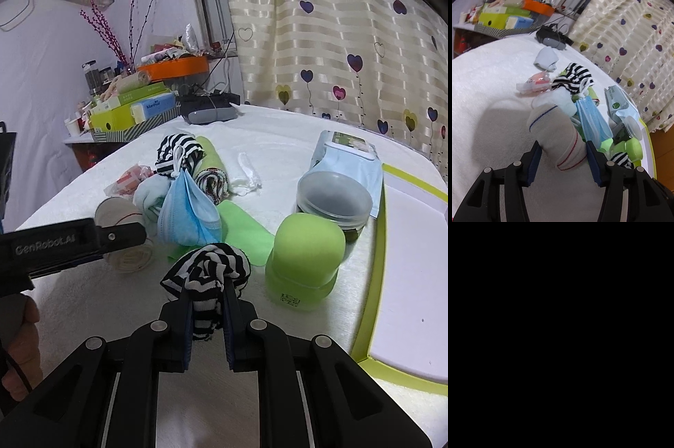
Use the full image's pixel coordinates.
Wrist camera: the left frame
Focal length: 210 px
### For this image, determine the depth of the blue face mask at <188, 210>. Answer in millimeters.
about 179 millimeters

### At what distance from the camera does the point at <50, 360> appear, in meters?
about 0.114 meters

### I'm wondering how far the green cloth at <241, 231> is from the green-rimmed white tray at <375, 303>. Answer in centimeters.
about 13.7 centimeters

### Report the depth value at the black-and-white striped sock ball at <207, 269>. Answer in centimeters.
about 11.6 centimeters

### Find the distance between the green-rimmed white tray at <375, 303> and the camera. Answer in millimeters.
about 118 millimeters

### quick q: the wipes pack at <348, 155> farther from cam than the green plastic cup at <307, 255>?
yes

